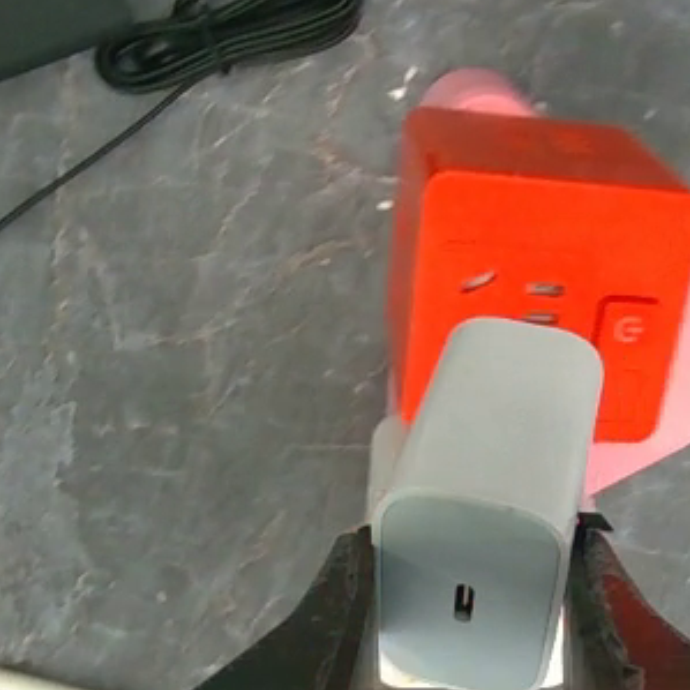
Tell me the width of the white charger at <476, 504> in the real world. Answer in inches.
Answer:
About 1.1 in.
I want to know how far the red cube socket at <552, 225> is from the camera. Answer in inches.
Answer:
About 7.9 in.
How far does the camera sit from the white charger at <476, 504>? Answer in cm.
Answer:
About 13.0 cm.
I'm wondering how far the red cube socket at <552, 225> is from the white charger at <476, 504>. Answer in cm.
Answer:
About 8.8 cm.
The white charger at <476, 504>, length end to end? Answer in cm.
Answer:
About 5.7 cm.
